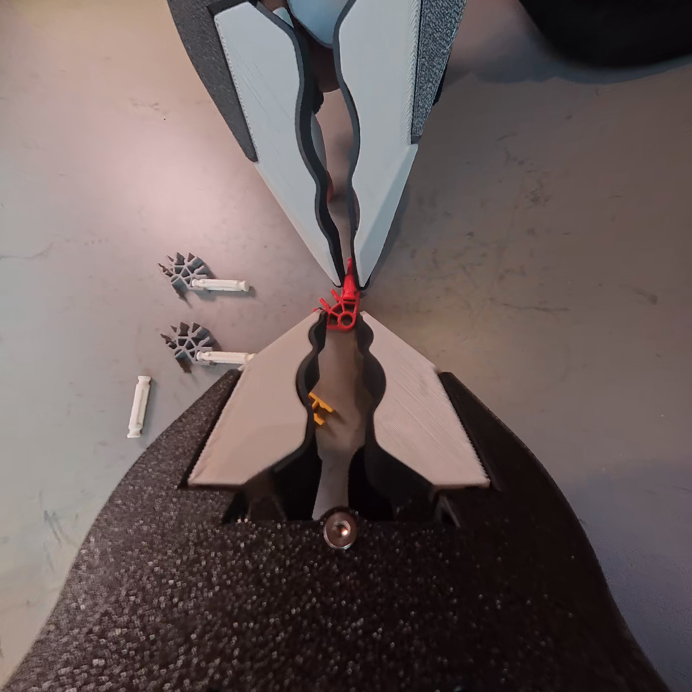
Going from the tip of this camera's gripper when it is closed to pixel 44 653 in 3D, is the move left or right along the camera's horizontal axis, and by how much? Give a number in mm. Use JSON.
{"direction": "left", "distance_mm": 43}

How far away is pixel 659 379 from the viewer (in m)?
0.130

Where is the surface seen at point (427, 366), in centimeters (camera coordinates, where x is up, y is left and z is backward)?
(-0.7, -2.8, -9.9)

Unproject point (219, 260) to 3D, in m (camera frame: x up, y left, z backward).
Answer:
(0.052, 0.077, -0.177)

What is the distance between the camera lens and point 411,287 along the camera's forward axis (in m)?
0.156

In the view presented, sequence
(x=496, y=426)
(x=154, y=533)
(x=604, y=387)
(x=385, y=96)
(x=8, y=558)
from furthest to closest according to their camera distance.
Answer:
(x=8, y=558) > (x=604, y=387) > (x=385, y=96) > (x=496, y=426) > (x=154, y=533)

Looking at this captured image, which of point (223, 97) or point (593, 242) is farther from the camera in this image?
point (593, 242)

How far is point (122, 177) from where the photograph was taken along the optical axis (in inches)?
7.89

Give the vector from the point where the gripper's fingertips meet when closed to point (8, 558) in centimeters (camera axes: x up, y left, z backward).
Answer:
(-12.9, 18.3, -0.5)

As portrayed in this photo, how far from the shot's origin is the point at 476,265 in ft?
0.502

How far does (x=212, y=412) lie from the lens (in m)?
0.081

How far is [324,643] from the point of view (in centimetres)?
4.0

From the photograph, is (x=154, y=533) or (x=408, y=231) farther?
(x=408, y=231)

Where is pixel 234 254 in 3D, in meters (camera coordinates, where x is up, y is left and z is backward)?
(0.055, 0.068, -0.176)

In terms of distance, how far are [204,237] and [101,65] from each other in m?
0.187

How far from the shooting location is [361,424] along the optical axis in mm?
146

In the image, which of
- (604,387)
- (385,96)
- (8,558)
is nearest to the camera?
(385,96)

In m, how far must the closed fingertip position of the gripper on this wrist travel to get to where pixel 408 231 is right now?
0.062

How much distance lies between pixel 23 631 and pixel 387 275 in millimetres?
264

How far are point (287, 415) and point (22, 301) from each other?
0.761 feet

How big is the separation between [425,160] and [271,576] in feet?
0.652

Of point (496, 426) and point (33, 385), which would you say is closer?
point (496, 426)

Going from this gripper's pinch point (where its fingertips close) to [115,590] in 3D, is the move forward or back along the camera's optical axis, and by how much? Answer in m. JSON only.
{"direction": "back", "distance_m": 0.105}

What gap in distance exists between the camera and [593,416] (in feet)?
0.430

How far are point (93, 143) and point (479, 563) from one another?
1.049 ft

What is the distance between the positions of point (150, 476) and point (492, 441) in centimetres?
8.1

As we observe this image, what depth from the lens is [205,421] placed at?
3.07 inches
